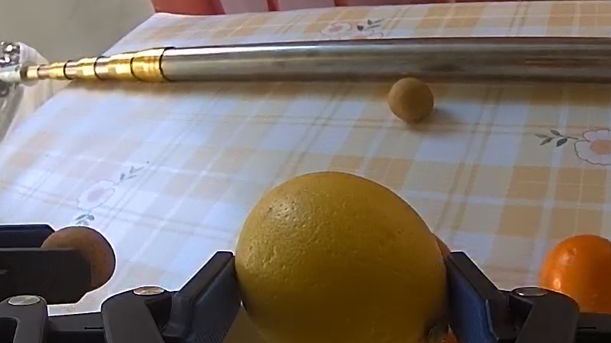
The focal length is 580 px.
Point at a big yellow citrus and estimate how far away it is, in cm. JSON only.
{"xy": [345, 274], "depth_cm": 12.1}
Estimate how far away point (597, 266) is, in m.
0.189
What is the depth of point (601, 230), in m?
0.240
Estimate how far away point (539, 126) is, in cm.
31.3
